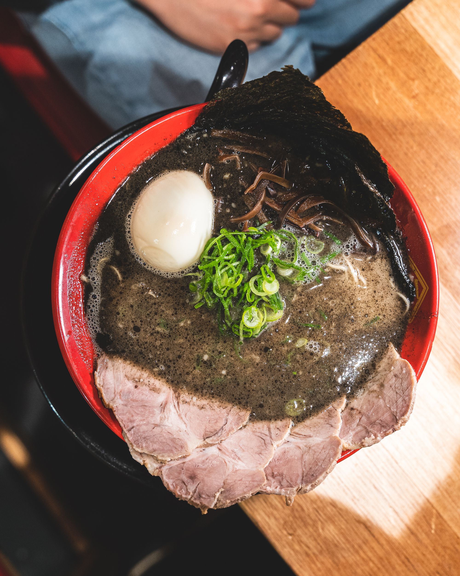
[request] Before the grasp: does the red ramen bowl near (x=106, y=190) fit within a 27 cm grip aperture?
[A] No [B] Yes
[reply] [B]
